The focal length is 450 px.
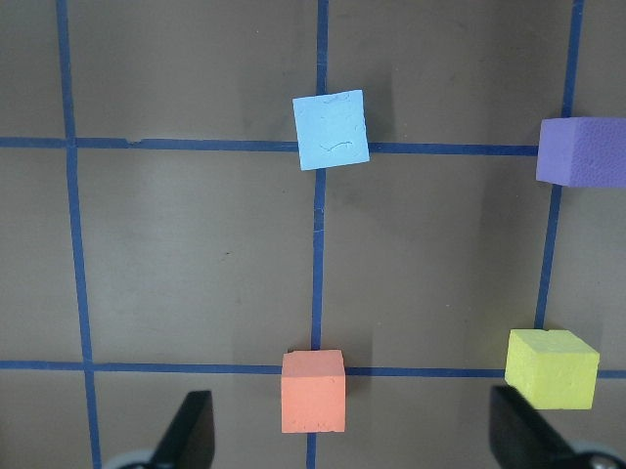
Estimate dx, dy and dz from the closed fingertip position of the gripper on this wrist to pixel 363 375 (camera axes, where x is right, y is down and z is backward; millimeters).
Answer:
(41, 95, -333)

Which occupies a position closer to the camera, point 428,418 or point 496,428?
point 496,428

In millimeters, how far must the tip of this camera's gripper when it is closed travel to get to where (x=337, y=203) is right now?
308

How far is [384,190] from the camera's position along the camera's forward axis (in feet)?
1.485

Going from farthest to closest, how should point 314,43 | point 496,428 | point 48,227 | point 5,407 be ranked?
point 5,407
point 48,227
point 314,43
point 496,428

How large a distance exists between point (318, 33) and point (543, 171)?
0.817ft

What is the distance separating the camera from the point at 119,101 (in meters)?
0.435

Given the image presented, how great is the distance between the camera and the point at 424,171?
1.474 ft

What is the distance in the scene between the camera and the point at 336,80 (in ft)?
1.416

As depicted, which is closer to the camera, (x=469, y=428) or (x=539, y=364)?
(x=539, y=364)

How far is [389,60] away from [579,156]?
0.187 meters

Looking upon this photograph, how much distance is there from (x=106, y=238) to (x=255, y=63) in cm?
23.0

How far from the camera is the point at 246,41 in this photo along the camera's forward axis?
42.4cm

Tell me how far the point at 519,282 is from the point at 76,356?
1.561ft

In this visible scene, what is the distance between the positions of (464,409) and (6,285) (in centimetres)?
50.7

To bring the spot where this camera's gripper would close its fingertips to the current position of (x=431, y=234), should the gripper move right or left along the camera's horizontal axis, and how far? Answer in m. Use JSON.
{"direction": "right", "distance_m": 0.107}

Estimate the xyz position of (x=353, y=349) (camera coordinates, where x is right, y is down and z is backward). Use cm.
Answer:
(4.1, 12.3, -48.7)

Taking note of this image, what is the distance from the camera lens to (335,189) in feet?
1.484

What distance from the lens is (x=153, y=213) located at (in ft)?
1.498

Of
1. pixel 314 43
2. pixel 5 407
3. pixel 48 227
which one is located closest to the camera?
pixel 314 43

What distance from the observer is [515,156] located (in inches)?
17.57

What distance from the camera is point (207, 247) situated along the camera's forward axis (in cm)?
46.4

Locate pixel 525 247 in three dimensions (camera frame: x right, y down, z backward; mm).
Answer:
(215, 13, -465)

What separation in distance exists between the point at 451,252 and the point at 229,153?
0.245 meters

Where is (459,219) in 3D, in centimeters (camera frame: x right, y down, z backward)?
(14.5, -1.5, -45.9)

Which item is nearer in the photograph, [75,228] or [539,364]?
[539,364]

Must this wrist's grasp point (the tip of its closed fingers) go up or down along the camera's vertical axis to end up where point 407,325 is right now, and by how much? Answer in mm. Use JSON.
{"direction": "down", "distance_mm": 39}
